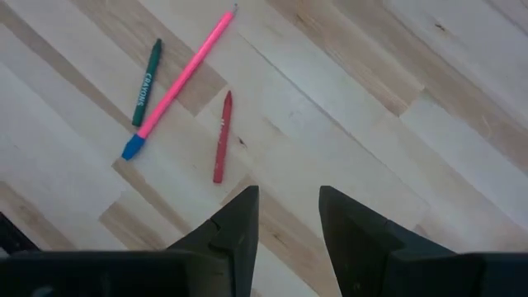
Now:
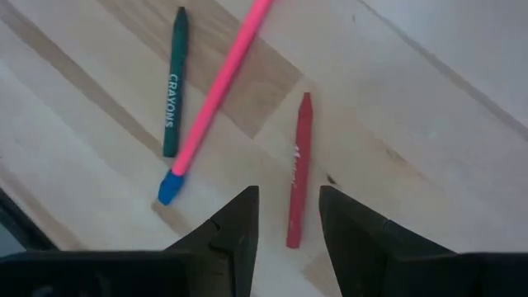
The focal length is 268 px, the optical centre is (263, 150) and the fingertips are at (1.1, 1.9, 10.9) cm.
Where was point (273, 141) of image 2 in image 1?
[207, 118]
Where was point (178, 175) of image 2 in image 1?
[142, 137]
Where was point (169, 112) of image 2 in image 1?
[142, 96]
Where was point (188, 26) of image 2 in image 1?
[161, 50]
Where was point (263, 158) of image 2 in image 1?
[201, 128]
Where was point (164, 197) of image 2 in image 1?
[127, 154]
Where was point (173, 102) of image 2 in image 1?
[145, 90]
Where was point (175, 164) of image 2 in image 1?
[139, 130]
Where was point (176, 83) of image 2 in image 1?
[150, 79]
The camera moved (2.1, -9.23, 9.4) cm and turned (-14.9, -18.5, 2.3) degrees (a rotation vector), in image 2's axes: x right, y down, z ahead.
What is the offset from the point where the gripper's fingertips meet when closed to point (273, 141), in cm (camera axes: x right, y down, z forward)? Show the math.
Match in image 1: (207, 118)
Lens distortion: small
Corrected for the turn = (207, 118) rotated by (14.9, 18.5, -2.3) degrees = (291, 45)
Shift in y = 45 - 141 = -96 px
Pixels from centre = 45 - 150 = -105 px
Depth = (focal length * move down - pixels from centre * move ahead) / shift = (268 * (-9.23) - (-105) * 9.4) / (-96) = (-2473.64 - (-987)) / (-96) = -1486.64 / (-96) = 15.5 cm
Right of the camera = (x - centre x) * depth / focal length = (273 - 263) * 15.5 / 268 = 0.6 cm
Down from the camera = (y - centre y) * depth / focal length = (141 - 150) * 15.5 / 268 = -0.5 cm
From the fingertips = (right, down, depth) - fingertips = (0.6, -0.5, 15.5) - (1.1, 1.9, 10.9) = (-0.5, -2.4, 4.6) cm
Between the fingers? no
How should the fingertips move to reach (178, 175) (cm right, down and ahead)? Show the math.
Match in image 1: (142, 137)
Lens distortion: small
Corrected for the turn = (142, 137) rotated by (14.9, 18.5, -2.3) degrees = (231, 71)
Shift in y = 71 - 175 = -104 px
Pixels from centre = 71 - 150 = -79 px
Depth = (focal length * move down - pixels from centre * move ahead) / shift = (268 * (-9.23) - (-79) * 9.4) / (-104) = (-2473.64 - (-742.6)) / (-104) = -1731.04 / (-104) = 16.6 cm
Right of the camera = (x - centre x) * depth / focal length = (178 - 263) * 16.6 / 268 = -5.3 cm
Down from the camera = (y - centre y) * depth / focal length = (175 - 150) * 16.6 / 268 = 1.5 cm
From the fingertips = (right, down, depth) - fingertips = (-5.3, 1.5, 16.6) - (1.1, 1.9, 10.9) = (-6.4, -0.4, 5.7) cm
Between the fingers? no
